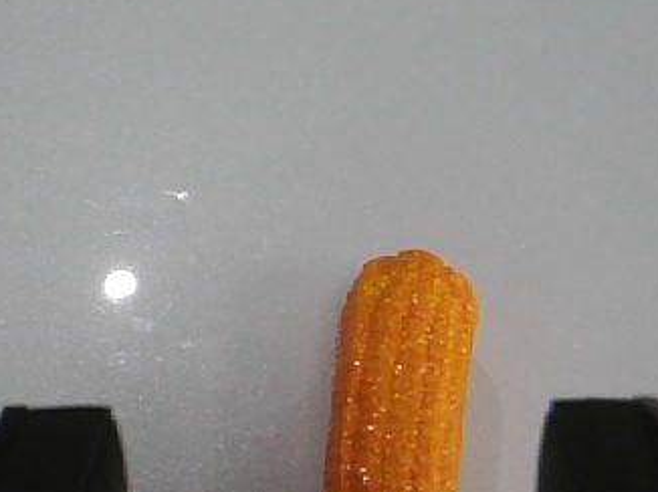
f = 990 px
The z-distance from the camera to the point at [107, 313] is 14.7 in.
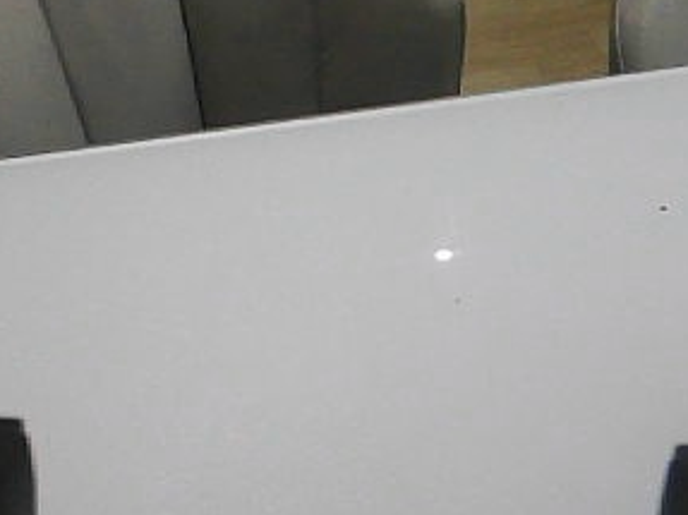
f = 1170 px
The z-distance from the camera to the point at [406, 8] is 42.2 in.
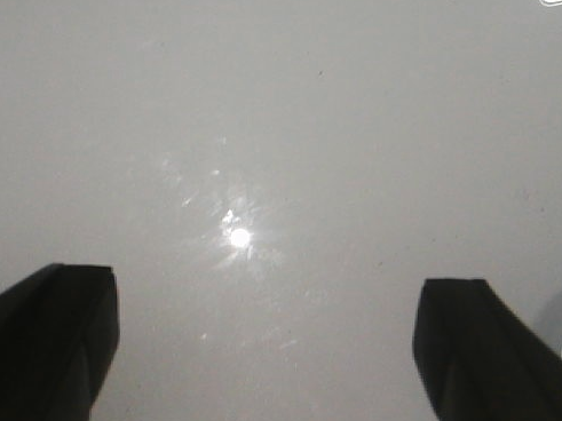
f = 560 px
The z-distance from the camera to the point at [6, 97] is 22.0 in.
